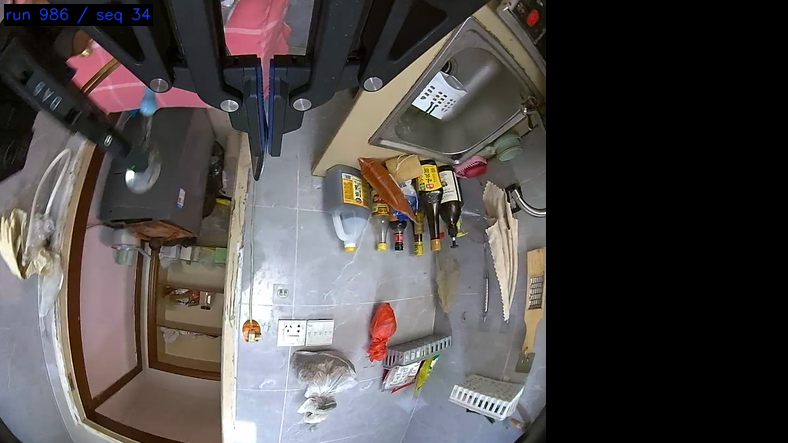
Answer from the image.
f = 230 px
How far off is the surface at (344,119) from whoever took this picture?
Somewhere near 45.0 cm.
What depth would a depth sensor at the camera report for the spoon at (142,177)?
Around 15.9 cm.
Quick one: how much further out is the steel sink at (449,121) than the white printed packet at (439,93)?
The steel sink at (449,121) is farther by 10.1 cm.
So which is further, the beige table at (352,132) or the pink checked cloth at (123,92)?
The beige table is farther.
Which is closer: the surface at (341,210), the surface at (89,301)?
The surface at (341,210) is nearer the lens.
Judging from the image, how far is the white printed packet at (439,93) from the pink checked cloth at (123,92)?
73.1 cm or so.
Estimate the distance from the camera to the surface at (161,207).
The camera is 102.5 cm from the surface at (161,207).
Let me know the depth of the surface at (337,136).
Roughly 51.2 cm from the viewpoint.
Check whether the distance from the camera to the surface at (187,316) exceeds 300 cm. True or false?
false
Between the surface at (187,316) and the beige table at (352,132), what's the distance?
About 198.8 cm, straight-line.
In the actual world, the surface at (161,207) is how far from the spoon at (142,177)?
97.1 cm
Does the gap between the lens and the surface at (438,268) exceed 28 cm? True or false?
true
